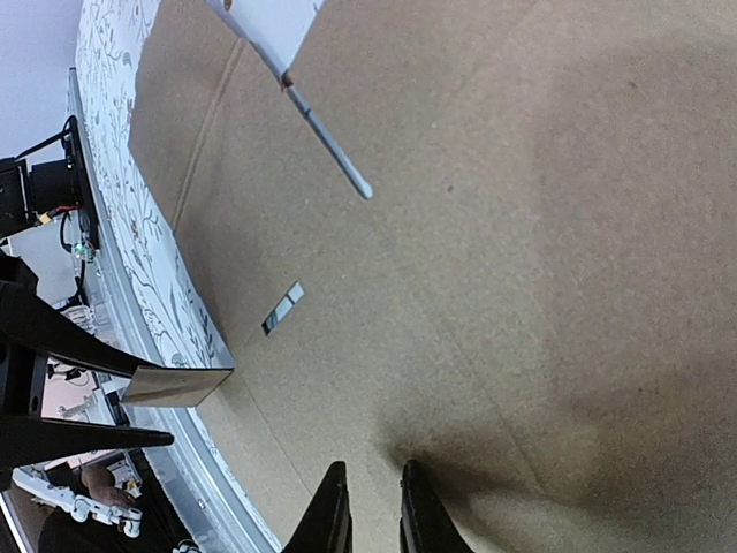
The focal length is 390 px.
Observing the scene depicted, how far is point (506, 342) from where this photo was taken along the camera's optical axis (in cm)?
6.9

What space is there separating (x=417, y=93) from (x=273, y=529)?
23.3cm

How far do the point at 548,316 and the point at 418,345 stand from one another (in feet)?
0.099

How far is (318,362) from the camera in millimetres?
110

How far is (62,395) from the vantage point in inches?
105.35

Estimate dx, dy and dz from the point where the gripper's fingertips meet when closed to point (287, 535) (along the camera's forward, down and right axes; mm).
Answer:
(88, 91, -47)

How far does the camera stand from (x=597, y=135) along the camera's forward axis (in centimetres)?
4.9

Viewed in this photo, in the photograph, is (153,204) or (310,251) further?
(153,204)

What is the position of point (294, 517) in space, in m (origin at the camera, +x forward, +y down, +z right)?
(0.164, 0.118, -0.037)

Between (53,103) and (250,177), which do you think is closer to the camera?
(250,177)

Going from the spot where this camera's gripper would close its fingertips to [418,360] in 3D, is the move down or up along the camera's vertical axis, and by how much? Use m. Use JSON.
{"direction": "up", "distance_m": 0.034}

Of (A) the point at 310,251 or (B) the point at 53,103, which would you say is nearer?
(A) the point at 310,251

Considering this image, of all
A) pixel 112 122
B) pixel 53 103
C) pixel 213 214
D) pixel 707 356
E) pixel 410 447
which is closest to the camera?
pixel 707 356

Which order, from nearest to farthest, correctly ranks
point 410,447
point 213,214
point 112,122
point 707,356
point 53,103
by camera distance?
point 707,356 → point 410,447 → point 213,214 → point 112,122 → point 53,103

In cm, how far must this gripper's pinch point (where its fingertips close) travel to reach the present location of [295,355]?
4.4

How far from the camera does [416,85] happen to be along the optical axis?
0.068 metres

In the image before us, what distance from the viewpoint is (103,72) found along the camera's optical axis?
0.242 m

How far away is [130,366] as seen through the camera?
13.3 centimetres

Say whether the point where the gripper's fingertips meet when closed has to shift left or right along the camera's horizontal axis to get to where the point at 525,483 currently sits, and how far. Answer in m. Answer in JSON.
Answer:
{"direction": "right", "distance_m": 0.032}

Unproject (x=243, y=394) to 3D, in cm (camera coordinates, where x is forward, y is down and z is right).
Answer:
(15.7, 5.1, -5.4)

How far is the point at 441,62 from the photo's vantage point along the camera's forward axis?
63 mm

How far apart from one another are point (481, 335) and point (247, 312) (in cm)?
8.9

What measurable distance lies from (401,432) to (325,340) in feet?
0.105

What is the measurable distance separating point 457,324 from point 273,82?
77mm

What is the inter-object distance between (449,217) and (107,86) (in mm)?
303

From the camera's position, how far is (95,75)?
0.271 meters

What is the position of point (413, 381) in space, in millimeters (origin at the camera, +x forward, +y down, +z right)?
(87, 24, 10)
